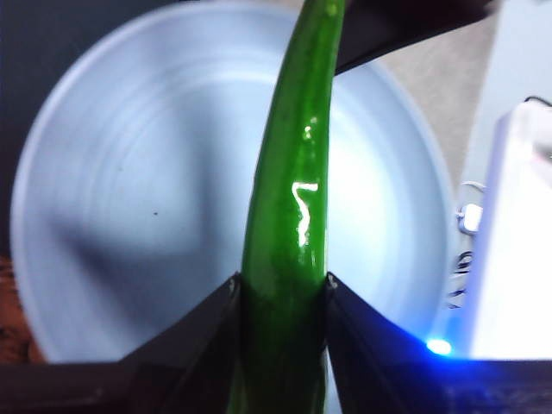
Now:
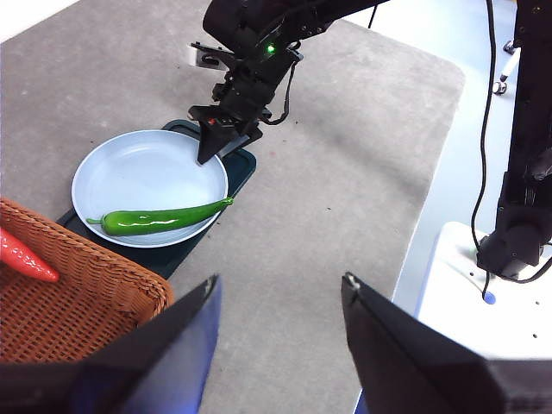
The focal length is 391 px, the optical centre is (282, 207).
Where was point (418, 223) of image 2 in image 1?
[482, 106]
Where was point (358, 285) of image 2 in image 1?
on the gripper
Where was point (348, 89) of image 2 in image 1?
out of view
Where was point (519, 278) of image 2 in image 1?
out of view
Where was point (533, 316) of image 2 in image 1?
out of view
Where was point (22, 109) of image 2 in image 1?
out of view
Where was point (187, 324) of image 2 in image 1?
on the gripper
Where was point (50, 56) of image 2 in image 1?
out of view
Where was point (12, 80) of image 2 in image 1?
out of view
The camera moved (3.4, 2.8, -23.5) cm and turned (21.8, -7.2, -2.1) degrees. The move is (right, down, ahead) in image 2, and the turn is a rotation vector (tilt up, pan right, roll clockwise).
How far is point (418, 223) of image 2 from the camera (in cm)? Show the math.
In image 1: (482, 106)
Lens distortion: small
Corrected for the turn = (482, 106) rotated by (-21.8, 7.2, 2.1) degrees = (545, 264)
Disparity in x = 545 − 418 = 127 px
Pixels from centre = 545 − 282 = 263 px
Depth = (focal length × move right − pixels from centre × move ahead) ÷ disparity = (391 × 3.4 − 263 × (-23.5)) ÷ 127 = (1329.4 − (-6180.5)) ÷ 127 = 7509.9 ÷ 127 = 59.1 cm
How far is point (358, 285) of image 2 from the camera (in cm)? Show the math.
In image 1: it moves with the camera, so can't triangulate
Depth by eye ≈ 11.7 cm
